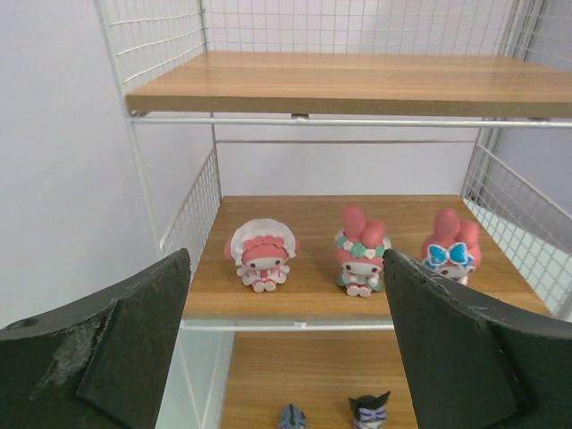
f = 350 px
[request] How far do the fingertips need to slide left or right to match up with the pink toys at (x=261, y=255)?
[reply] left 0.019 meters
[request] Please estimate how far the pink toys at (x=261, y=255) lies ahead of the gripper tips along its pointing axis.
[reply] 0.067 meters
